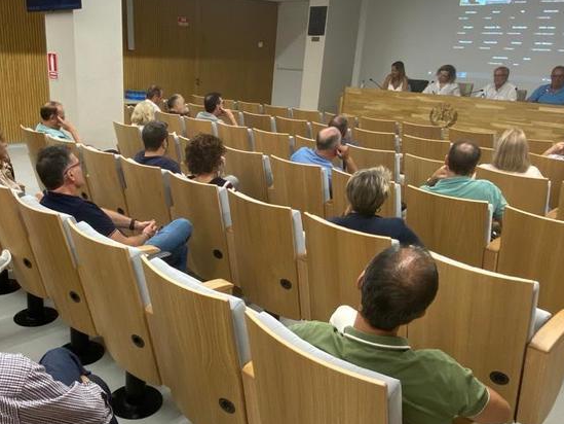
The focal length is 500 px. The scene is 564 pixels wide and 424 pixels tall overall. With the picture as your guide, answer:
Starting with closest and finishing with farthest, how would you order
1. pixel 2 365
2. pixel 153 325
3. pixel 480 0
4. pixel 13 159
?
pixel 2 365 → pixel 153 325 → pixel 13 159 → pixel 480 0

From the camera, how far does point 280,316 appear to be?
115 inches

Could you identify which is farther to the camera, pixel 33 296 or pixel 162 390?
pixel 33 296

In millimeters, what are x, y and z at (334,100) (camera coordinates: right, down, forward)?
(1097, -2413, 11128)

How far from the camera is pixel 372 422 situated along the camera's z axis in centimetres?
116

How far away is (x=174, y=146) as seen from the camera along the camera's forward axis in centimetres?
481

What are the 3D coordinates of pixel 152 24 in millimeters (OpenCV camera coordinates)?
(-2681, -3868, 10142)

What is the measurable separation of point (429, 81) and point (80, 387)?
9465 millimetres

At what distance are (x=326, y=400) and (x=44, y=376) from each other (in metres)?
0.71

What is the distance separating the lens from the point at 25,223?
229 centimetres

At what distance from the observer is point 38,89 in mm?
8204

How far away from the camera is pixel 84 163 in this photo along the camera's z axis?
408cm

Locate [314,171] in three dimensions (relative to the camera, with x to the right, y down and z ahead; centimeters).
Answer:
(21, -28, 347)

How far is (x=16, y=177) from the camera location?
19.7 feet

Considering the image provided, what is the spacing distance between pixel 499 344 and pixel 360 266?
0.58m

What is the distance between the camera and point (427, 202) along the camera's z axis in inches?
118

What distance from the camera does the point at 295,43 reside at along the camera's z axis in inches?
505

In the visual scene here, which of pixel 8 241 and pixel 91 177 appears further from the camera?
pixel 91 177

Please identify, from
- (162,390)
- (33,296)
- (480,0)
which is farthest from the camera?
(480,0)

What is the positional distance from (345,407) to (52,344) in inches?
82.9

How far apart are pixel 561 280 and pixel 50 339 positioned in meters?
2.71

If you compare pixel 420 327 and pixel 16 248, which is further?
pixel 16 248

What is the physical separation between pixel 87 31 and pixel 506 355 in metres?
5.85
